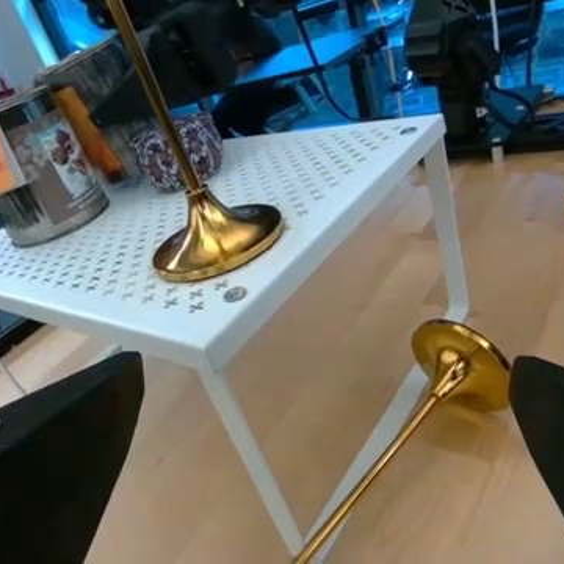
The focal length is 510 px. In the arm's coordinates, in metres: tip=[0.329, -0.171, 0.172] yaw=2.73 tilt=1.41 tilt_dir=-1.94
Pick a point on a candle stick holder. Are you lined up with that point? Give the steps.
Candle stick holder: at (226, 235)
Where the gripper would land if lowered vertically: below the image
Error right in the image ≈ -0.038 m
Error up in the image ≈ 0.131 m
Image right, in the arm's axes = (cos(yaw), sin(yaw)) = (cos(2.73), sin(2.73)) = (-0.916, 0.400)
Image up, in the arm's axes = (-sin(yaw), cos(yaw)) = (-0.400, -0.916)
Move = error right · image right + error up · image up = -0.038 · (-0.916, 0.400) + 0.131 · (-0.400, -0.916) = (-0.018, -0.135) m
Target = tip + move = (0.329, -0.171) + (-0.018, -0.135) = (0.311, -0.306) m
Distance to move = √((-0.018)² + (-0.135)²) = 0.136 m
Lined up (within 0.02 m)? 0.136 ≥ 0.02, so no
